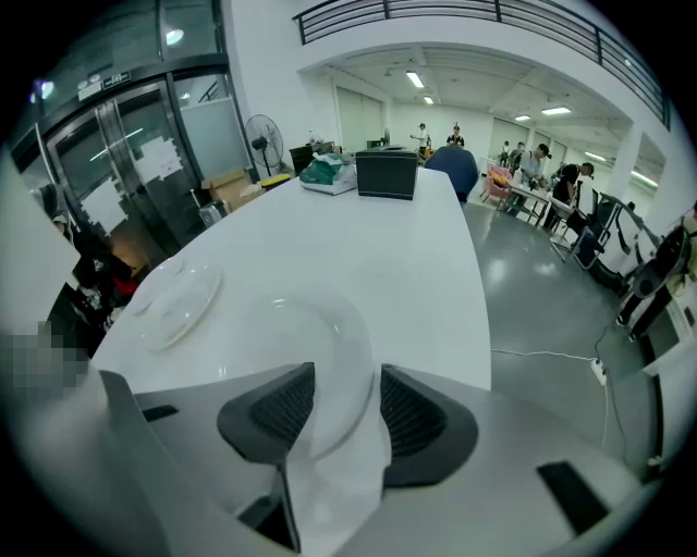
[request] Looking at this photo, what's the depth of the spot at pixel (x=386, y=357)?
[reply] About 12 cm from the camera.
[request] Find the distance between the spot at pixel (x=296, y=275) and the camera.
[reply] Roughly 19 cm from the viewpoint.
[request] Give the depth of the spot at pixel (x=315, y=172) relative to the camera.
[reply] Looks like 39 cm.
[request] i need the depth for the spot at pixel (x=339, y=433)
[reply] I'd estimate 9 cm.
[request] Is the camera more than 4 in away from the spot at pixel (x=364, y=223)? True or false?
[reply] true
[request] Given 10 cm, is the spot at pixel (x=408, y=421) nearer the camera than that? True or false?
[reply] true
